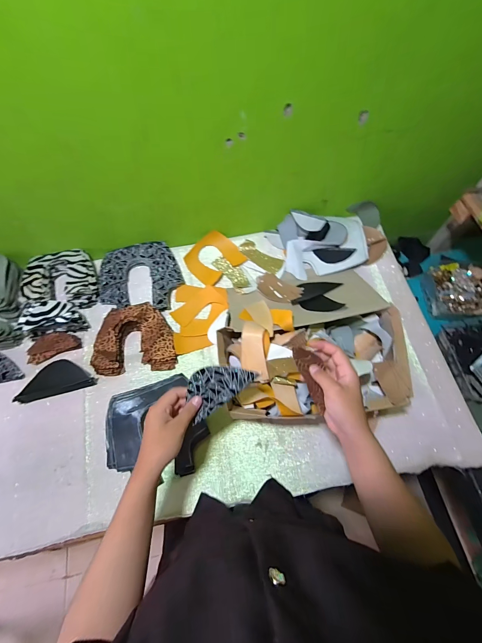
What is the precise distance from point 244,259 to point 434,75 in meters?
0.500

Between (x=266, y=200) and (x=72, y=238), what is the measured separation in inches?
18.72

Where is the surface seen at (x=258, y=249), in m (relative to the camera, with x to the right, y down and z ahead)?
(0.046, -0.187, 0.764)

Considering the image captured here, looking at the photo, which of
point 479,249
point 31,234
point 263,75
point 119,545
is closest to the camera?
point 119,545

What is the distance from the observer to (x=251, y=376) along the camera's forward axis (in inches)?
17.55

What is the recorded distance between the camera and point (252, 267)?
0.744m

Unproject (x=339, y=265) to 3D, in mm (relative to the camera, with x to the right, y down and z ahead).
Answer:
(245, -139, 730)

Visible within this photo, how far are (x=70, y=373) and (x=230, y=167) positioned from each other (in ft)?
1.772

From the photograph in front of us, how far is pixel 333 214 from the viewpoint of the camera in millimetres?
777

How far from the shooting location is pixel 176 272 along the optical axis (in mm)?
721

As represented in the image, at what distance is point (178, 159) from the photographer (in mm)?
562

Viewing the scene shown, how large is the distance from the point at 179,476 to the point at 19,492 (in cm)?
31.0

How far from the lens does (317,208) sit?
0.742 m

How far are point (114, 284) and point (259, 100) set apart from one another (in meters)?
0.494

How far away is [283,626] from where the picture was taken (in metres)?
0.204

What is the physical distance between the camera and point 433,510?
1154 mm

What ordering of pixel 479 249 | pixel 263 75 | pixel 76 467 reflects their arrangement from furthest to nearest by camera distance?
pixel 479 249 > pixel 76 467 > pixel 263 75

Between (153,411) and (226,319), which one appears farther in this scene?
(226,319)

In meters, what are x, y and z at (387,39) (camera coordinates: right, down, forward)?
(0.234, -0.448, 0.465)

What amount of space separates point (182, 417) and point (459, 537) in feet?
3.708

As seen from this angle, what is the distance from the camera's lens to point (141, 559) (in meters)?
0.361

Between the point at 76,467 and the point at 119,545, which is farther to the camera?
the point at 76,467

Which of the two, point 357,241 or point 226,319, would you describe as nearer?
point 226,319
